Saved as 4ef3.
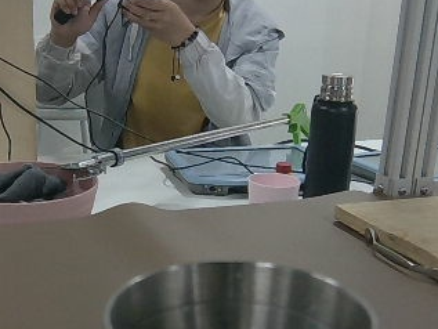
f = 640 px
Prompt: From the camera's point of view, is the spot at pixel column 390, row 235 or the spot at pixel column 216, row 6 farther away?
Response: the spot at pixel column 216, row 6

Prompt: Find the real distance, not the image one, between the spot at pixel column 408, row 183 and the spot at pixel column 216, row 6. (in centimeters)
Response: roughly 89 centimeters

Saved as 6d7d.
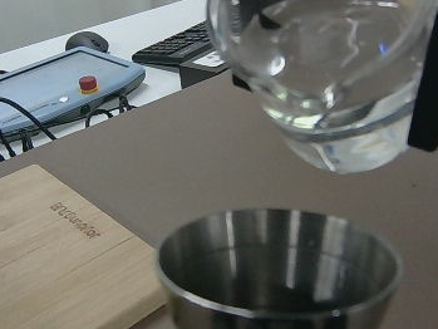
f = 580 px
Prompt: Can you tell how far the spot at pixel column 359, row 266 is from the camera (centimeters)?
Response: roughly 12 centimeters

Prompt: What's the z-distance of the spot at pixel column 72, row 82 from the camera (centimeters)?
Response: roughly 102 centimeters

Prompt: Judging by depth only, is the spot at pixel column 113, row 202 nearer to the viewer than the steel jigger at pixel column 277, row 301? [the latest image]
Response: no

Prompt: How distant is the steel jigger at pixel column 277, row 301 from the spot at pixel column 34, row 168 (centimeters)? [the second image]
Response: roughly 48 centimeters

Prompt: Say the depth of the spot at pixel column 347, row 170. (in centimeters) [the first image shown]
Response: roughly 101 centimeters

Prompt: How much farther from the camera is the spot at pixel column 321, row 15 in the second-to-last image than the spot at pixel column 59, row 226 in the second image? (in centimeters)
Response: 246 centimeters

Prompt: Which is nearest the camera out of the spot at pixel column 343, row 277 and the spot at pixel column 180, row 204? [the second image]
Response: the spot at pixel column 343, row 277

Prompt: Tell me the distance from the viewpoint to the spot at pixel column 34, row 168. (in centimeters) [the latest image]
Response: roughly 57 centimeters

